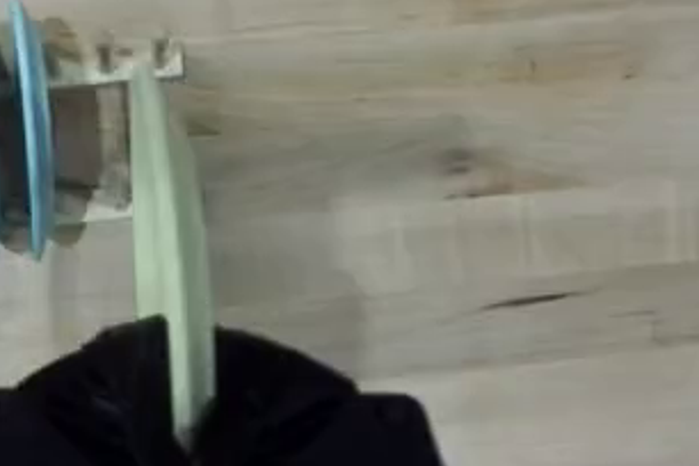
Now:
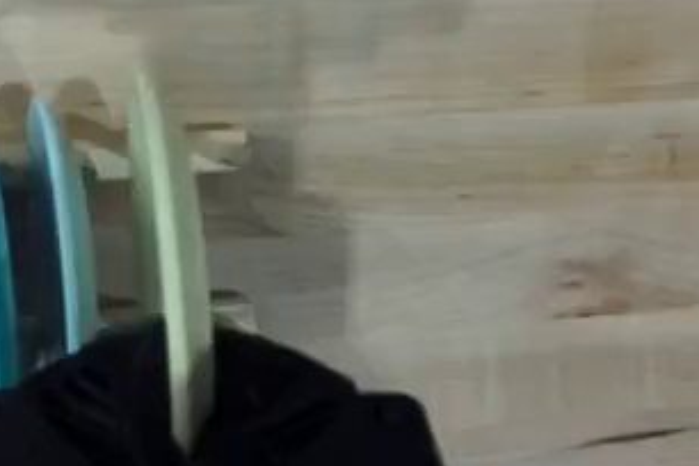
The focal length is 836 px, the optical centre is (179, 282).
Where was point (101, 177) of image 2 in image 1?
[70, 84]
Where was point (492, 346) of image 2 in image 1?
[397, 222]
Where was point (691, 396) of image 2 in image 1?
[574, 265]
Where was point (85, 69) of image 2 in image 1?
[58, 10]
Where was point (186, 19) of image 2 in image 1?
out of view
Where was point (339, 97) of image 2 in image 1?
[255, 24]
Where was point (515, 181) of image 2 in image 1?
[402, 87]
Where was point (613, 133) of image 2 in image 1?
[479, 47]
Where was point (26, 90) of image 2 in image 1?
[14, 25]
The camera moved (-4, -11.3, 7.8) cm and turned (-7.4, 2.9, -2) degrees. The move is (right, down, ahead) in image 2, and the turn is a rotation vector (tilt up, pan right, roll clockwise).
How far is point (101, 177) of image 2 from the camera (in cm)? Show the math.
Same point in image 1: (70, 84)
Lens distortion: small
Corrected for the turn = (70, 84) rotated by (7.4, -2.9, 2) degrees = (31, -41)
Shift in y = -41 - 177 = -218 px
Pixels from centre = -41 - 282 = -323 px
Depth = (focal length · move down - pixels from centre · move ahead) / shift = (836 · (-11.3) - (-323) · 7.8) / (-218) = (-9446.8 - (-2519.4)) / (-218) = -6927.4 / (-218) = 31.8 cm
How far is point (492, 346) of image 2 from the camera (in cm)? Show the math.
Same point in image 1: (397, 222)
Lens distortion: small
Corrected for the turn = (397, 222) rotated by (7.4, -2.9, 2) degrees = (359, 120)
Shift in y = 120 - 346 = -226 px
Pixels from centre = 120 - 282 = -162 px
Depth = (focal length · move down - pixels from centre · move ahead) / shift = (836 · (-11.3) - (-162) · 7.8) / (-226) = (-9446.8 - (-1263.6)) / (-226) = -8183.2 / (-226) = 36.2 cm
